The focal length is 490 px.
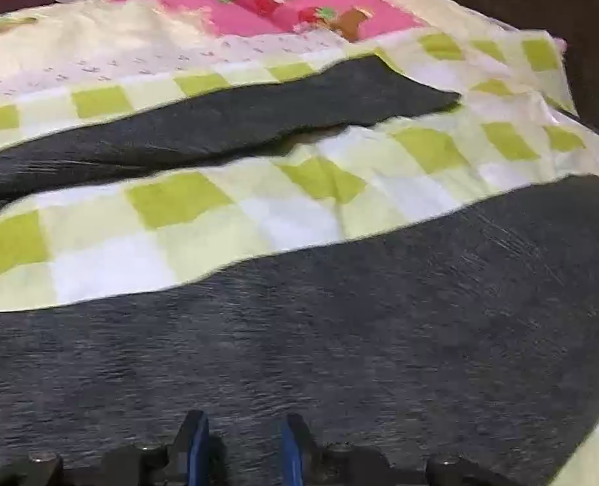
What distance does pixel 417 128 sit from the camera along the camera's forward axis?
0.42 m

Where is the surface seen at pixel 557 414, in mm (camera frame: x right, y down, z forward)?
(121, 73, 189)

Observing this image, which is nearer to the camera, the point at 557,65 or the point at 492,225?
the point at 492,225

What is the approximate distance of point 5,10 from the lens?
1.56 m

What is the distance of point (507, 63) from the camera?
666mm

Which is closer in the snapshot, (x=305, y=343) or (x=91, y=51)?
(x=305, y=343)

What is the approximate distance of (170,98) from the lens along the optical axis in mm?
468

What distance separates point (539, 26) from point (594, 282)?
71.4 centimetres

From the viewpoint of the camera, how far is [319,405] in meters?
0.18

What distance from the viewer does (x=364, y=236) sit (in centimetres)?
27.7

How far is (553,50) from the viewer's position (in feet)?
2.28

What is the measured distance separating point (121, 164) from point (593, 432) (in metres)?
0.32

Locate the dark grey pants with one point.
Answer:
(176, 354)

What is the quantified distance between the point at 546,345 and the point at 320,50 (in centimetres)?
48.9

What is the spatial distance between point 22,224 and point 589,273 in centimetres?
35.9

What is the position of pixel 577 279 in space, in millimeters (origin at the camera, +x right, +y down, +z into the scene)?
(178, 17, 270)

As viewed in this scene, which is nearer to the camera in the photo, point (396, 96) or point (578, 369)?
point (578, 369)

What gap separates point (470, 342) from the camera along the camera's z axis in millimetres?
218
